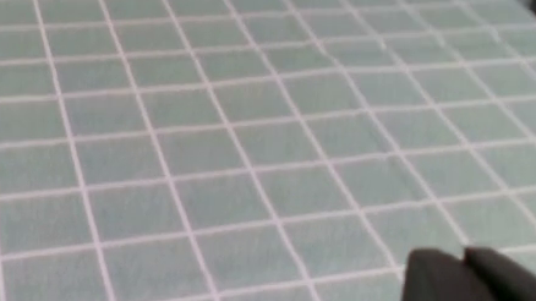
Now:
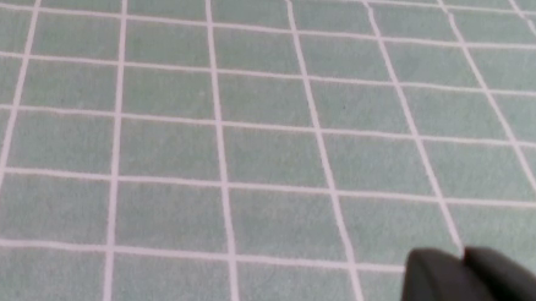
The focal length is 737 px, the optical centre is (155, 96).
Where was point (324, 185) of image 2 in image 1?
[90, 240]
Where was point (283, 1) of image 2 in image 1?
[48, 67]
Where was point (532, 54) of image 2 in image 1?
[265, 85]
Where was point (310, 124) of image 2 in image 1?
[77, 184]
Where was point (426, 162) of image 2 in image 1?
[178, 200]
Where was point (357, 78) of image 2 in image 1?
[118, 132]
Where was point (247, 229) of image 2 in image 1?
[20, 298]
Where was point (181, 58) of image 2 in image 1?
out of view
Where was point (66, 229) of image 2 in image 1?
out of view
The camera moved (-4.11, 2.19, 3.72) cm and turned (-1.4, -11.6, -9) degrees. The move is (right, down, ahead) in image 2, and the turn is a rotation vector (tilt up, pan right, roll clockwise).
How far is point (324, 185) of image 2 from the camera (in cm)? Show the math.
Same point in image 1: (90, 240)
Lens distortion: small
With the camera's turn undone = (90, 240) rotated by (1.4, 11.6, 9) degrees = (219, 221)
Disparity in x = 219 - 324 = -105 px
Pixels from centre = 219 - 155 = 64 px
Depth = (focal length * move right - pixels from centre * move ahead) / disparity = (737 * (-4.11) - 64 * 3.72) / (-105) = (-3029.07 - 238.08) / (-105) = -3267.15 / (-105) = 31.1 cm
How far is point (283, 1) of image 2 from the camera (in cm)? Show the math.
Same point in image 1: (48, 67)
Lens distortion: small
With the camera's turn undone = (48, 67) rotated by (1.4, 11.6, 9) degrees = (205, 45)
Disparity in x = 205 - 283 = -78 px
Pixels from centre = 205 - 155 = 50 px
Depth = (focal length * move right - pixels from centre * move ahead) / disparity = (737 * (-4.11) - 50 * 3.72) / (-78) = (-3029.07 - 186) / (-78) = -3215.07 / (-78) = 41.2 cm
